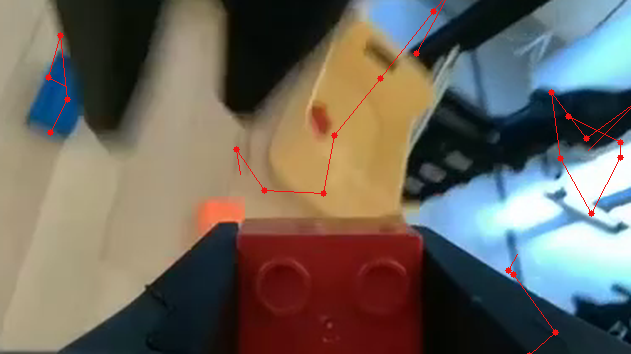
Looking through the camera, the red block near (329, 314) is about 9.4 cm away.
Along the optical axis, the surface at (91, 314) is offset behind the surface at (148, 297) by 27.9 cm.
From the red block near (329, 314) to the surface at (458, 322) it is 2.4 cm.
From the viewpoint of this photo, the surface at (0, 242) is 32.9 cm away.
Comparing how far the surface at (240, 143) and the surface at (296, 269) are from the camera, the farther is the surface at (240, 143).
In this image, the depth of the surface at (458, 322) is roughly 7.8 cm.
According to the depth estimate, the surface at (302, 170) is 48.3 cm from the camera.
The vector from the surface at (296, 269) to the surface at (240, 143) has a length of 41.8 cm.
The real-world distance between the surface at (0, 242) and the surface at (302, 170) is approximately 24.6 cm.
